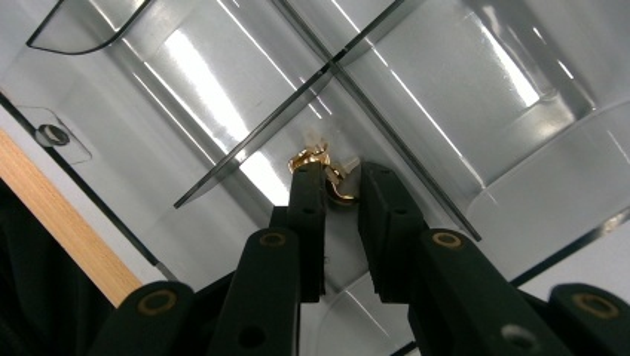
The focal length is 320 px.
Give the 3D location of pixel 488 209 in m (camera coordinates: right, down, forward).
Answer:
(0.058, 0.011, 0.107)

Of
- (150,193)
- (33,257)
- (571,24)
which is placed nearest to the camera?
(571,24)

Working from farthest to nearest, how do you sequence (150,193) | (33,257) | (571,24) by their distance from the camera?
1. (33,257)
2. (150,193)
3. (571,24)

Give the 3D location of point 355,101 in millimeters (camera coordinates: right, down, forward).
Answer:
(13, -24, 102)

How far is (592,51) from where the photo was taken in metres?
0.09

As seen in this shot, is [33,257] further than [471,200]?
Yes

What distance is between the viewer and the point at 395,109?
0.10m

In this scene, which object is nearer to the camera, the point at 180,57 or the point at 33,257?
the point at 180,57

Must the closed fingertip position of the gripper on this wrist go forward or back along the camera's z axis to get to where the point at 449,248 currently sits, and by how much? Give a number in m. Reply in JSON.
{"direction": "back", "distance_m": 0.047}

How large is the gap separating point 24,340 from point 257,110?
0.20 metres

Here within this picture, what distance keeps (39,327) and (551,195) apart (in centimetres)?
25.8

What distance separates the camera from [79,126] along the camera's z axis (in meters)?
0.11

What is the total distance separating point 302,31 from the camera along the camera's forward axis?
0.10 metres

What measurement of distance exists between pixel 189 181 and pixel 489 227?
104 mm

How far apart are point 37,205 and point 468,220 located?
178 millimetres

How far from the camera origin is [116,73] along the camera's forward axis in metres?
0.11

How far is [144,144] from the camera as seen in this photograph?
11.2cm

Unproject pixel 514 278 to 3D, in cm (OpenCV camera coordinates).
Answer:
(7.0, 3.5, 11.1)

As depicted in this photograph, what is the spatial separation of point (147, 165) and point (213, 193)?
0.03 meters

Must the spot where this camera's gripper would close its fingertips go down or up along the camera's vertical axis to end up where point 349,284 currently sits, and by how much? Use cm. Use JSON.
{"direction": "down", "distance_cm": 3.2}

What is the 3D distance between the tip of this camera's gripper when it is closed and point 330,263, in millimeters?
25

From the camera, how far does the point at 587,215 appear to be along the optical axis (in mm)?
104

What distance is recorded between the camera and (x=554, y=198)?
10.4cm

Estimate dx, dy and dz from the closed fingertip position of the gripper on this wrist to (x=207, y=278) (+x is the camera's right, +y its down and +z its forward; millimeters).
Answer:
(-49, 32, 10)

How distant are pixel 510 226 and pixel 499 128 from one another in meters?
0.03

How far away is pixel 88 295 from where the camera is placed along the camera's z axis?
0.18 meters
